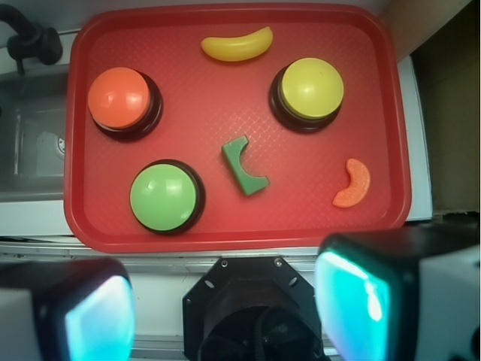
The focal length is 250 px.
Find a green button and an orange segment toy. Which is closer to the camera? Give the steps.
Green button: at (164, 197), depth ≈ 25.0 cm
Orange segment toy: at (353, 184), depth ≈ 29.0 cm
Depths: 25.0 < 29.0
Closer: green button
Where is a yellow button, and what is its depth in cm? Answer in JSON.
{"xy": [311, 89], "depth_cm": 27.1}
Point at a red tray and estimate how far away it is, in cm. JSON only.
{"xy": [225, 226], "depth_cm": 29.0}
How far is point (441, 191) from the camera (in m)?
0.296
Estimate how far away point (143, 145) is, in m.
0.296
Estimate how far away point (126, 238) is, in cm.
28.6
